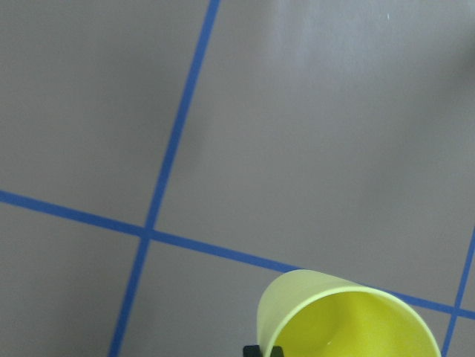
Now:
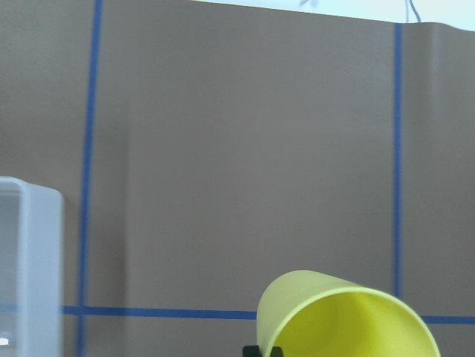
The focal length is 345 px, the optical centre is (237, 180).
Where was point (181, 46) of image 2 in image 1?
out of view
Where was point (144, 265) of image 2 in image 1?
out of view
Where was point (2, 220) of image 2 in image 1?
out of view
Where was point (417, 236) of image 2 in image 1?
[210, 117]
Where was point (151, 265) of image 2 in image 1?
out of view
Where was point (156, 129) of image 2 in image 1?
out of view
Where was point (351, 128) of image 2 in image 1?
out of view
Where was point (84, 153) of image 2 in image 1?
out of view
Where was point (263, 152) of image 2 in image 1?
out of view
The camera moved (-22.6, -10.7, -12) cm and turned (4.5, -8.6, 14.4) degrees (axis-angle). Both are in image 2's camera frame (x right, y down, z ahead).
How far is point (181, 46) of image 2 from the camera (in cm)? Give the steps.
Same point in image 1: out of view, so can't triangulate
Depth by eye ≈ 44.5 cm
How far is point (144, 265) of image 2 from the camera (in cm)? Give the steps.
Same point in image 1: out of view, so can't triangulate
Depth by eye ≈ 42.7 cm
